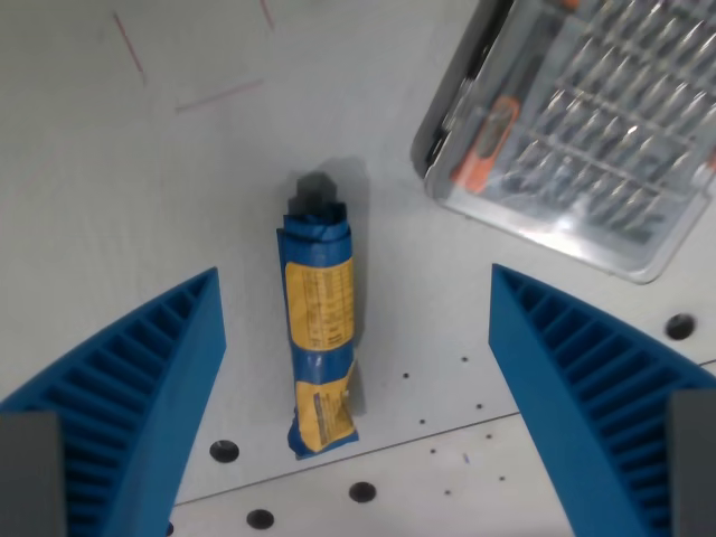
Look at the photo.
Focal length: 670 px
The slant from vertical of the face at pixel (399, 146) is 90 deg.
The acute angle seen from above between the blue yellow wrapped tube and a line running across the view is 90 deg.
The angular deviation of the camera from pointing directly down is 27 deg.
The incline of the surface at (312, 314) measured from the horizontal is 19 deg.
